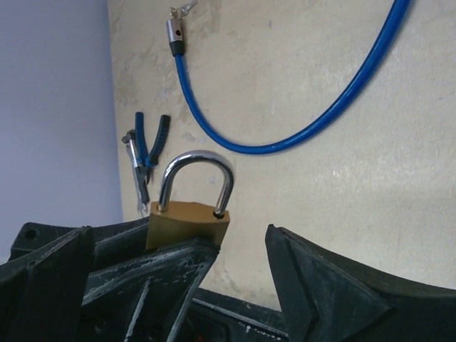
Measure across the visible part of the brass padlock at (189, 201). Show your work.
True span ~ 3.2 cm
Edges: (159, 198), (227, 205)
Span in pixels = sqrt((227 - 159)**2 + (205 - 198)**2) = 68 px
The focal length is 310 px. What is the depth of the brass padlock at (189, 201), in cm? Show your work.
Depth = focal length * true span / span in pixels = 310 * 3.2 / 68 = 14.6 cm
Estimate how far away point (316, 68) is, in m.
0.346
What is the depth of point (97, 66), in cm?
78.3
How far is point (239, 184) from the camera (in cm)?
44.5
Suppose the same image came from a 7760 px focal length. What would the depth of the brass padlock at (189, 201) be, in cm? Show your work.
Depth = focal length * true span / span in pixels = 7760 * 3.2 / 68 = 365.2 cm
